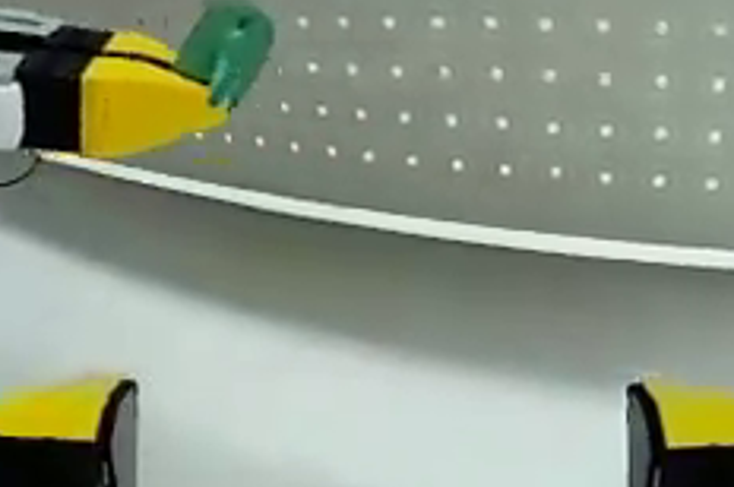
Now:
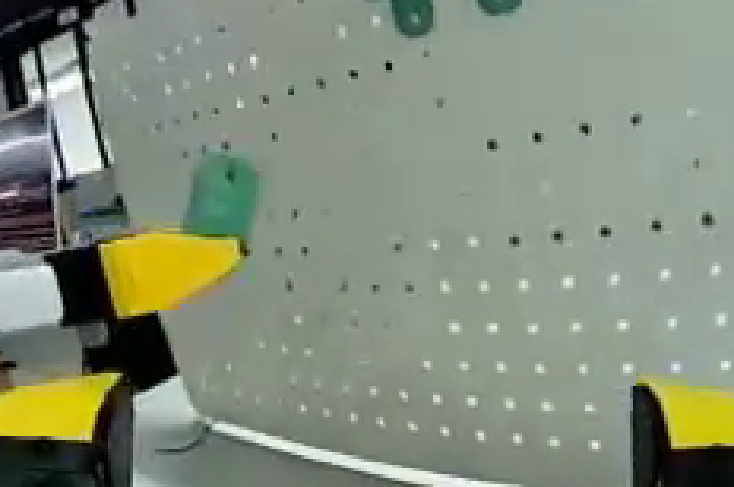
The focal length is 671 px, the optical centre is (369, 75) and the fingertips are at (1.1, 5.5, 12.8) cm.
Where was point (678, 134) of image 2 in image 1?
out of view
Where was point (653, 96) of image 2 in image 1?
out of view
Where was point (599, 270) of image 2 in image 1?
[420, 8]
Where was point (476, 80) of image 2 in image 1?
out of view
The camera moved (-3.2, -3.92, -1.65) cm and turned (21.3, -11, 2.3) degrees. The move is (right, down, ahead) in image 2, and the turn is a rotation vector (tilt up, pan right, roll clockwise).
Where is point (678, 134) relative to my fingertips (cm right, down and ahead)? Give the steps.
Match in image 1: out of view, so can't triangulate
Depth ≈ 27.8 cm
Right of the camera ≈ 13.9 cm
Down from the camera ≈ 2.7 cm
Offset = (right, down, depth) - fingertips = (13.9, 2.7, 27.8) - (1.1, 5.5, 12.8) = (12.8, -2.8, 15.0) cm
Between the fingers? no
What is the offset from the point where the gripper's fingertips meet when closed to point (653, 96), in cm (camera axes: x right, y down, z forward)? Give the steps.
Match in image 1: out of view, so can't triangulate
Depth ≈ 28.4 cm
Right of the camera ≈ 12.8 cm
Down from the camera ≈ 1.0 cm
Offset = (right, down, depth) - fingertips = (12.8, 1.0, 28.4) - (1.1, 5.5, 12.8) = (11.7, -4.5, 15.6) cm
Between the fingers? no
